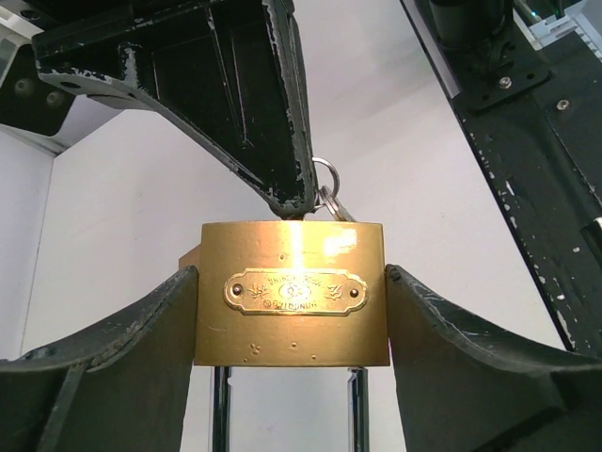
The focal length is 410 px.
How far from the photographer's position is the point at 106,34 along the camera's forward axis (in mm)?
151

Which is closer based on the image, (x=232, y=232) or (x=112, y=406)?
(x=112, y=406)

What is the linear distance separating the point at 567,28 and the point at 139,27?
401 millimetres

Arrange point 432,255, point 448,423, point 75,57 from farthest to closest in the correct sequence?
point 432,255, point 75,57, point 448,423

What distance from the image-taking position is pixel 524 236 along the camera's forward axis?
0.33 metres

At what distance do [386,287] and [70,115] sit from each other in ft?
2.81

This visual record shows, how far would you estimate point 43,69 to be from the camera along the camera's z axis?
0.522ft

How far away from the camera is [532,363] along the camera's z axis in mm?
63

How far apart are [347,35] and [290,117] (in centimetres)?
43.1

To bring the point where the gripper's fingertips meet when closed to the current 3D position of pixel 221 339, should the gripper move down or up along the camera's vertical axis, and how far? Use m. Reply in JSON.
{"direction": "down", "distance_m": 0.020}

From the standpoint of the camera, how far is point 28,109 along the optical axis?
19.8 centimetres

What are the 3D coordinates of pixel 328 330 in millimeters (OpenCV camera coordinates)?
(9, 35, 136)

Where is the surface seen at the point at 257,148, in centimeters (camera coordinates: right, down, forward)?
(-1.7, -2.9, 15.3)

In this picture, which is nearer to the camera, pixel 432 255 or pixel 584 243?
pixel 584 243

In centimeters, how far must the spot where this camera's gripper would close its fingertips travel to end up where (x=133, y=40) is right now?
10.9

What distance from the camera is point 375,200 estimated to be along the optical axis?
412 millimetres

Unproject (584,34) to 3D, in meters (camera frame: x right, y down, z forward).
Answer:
(0.259, -0.175, 0.368)

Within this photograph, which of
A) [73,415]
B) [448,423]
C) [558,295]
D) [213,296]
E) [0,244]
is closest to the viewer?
[73,415]

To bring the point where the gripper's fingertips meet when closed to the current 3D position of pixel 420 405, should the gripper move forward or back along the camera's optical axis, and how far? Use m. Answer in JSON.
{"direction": "back", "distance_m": 0.047}

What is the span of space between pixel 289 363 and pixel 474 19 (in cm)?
37.9

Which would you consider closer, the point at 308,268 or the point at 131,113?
the point at 308,268

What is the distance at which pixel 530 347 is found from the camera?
76 mm

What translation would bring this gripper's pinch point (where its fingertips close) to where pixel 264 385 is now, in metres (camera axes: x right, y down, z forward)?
(-0.033, 0.139, 0.247)

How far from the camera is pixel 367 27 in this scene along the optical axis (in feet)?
1.67

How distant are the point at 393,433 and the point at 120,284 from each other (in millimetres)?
412

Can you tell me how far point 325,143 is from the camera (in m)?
0.47

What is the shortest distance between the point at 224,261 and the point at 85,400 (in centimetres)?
8.0
